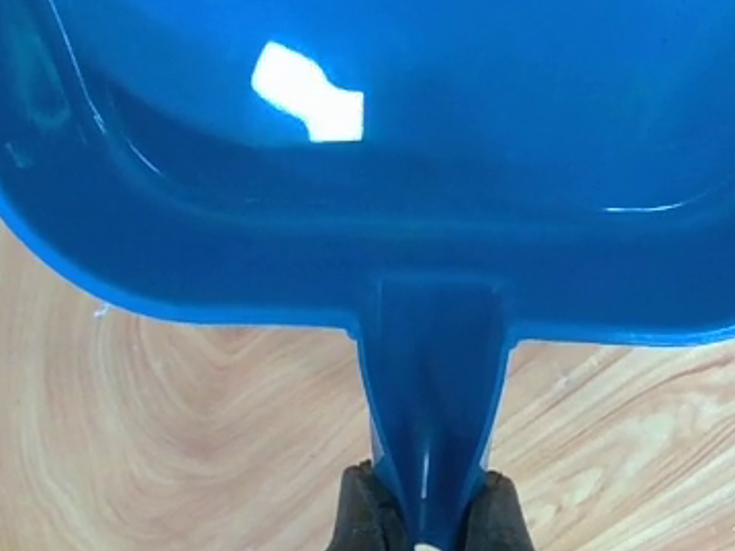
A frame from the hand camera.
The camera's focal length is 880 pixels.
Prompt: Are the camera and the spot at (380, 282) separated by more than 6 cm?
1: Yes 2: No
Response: 1

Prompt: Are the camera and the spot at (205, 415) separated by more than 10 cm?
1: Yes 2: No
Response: 1

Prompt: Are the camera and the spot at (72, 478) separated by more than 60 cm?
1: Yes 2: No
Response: 2

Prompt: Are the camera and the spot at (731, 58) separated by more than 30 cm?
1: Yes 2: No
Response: 2

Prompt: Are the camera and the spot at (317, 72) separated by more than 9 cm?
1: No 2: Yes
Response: 2

